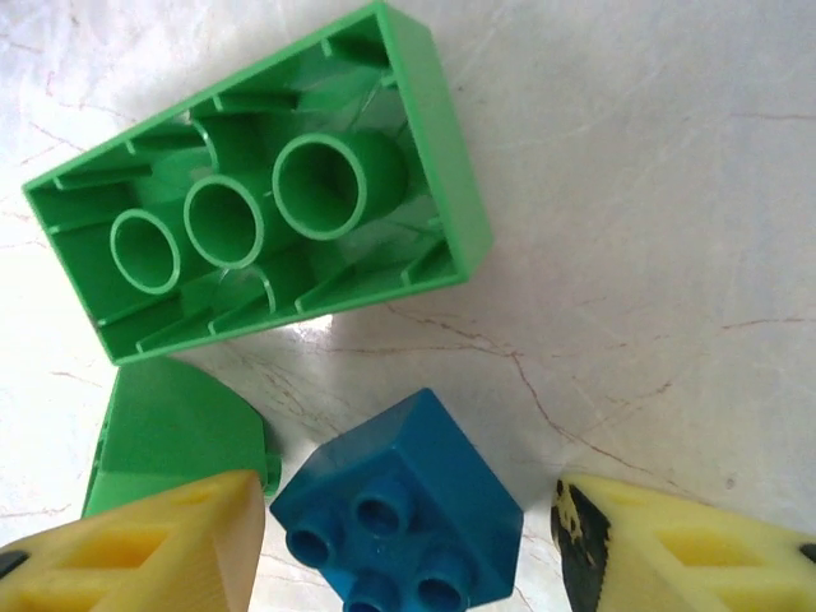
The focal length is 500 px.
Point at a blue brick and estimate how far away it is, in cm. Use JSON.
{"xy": [395, 509], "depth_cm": 7.6}
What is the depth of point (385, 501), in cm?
7.5
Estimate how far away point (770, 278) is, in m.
0.068
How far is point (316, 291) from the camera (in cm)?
7.0
